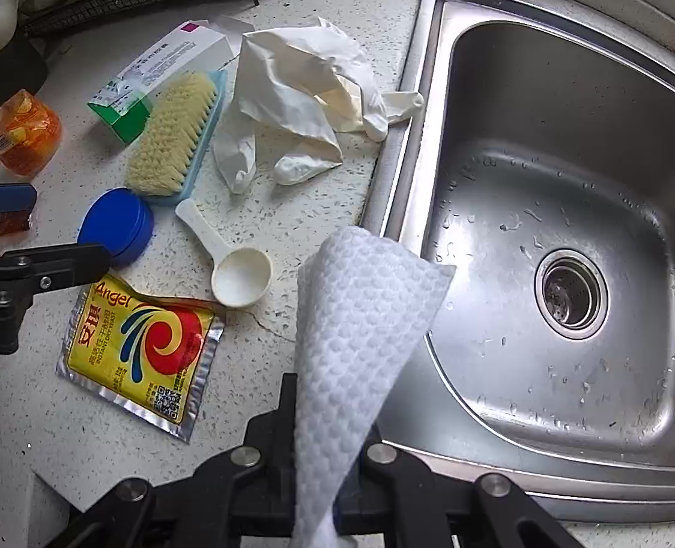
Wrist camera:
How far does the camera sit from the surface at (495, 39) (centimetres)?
26
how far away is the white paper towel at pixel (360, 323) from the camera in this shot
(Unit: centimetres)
9
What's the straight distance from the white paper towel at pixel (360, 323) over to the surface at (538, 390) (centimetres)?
29
